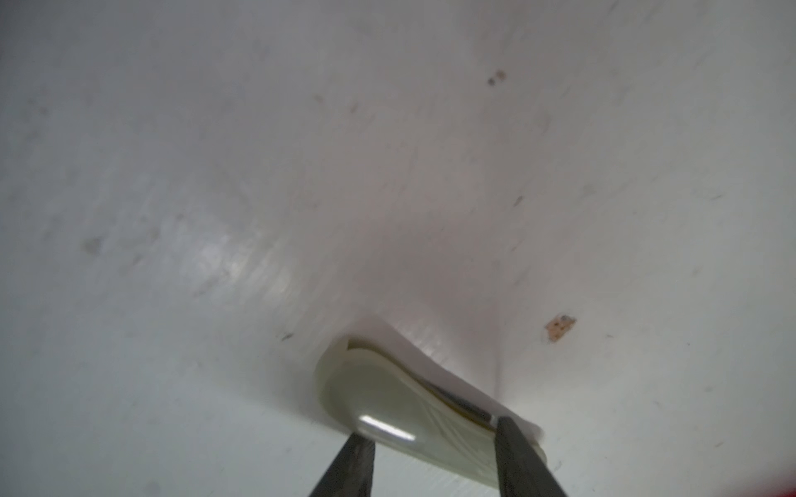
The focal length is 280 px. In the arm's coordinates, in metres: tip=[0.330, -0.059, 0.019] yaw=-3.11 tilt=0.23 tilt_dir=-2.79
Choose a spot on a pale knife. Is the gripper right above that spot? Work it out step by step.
Pale knife: at (388, 395)
Going straight down, the gripper lands at: (413, 417)
Offset right in the picture: about -0.009 m
Offset up in the picture: about 0.017 m
Picture right, in the arm's axes = (cos(yaw), sin(yaw)) = (cos(-3.11), sin(-3.11)) = (-1.000, -0.032)
Picture up, in the arm's axes = (-sin(yaw), cos(yaw)) = (0.032, -1.000)
Move = offset right * picture right + offset up * picture up = -0.009 * (-1.000, -0.032) + 0.017 * (0.032, -1.000) = (0.010, -0.017) m
New position = tip + move = (0.330, -0.059) + (0.010, -0.017) = (0.340, -0.076) m
Distance to move = sqrt(0.010^2 + (-0.017)^2) = 0.01972 m
Lined up (within 0.02 m)? 0.01972 < 0.02, so yes
